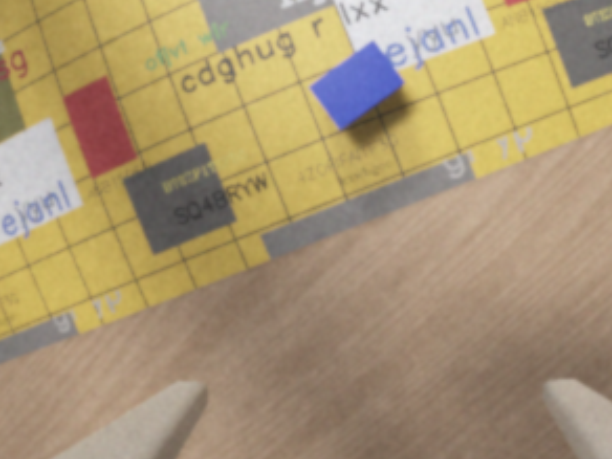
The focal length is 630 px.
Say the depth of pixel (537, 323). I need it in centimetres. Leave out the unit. 26.0
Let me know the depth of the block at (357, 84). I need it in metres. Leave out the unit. 0.221
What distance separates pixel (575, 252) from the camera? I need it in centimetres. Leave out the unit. 25.3
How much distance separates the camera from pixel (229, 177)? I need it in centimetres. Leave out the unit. 26.3
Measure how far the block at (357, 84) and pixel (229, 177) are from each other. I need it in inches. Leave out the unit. 2.8
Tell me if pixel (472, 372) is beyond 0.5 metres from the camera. No.
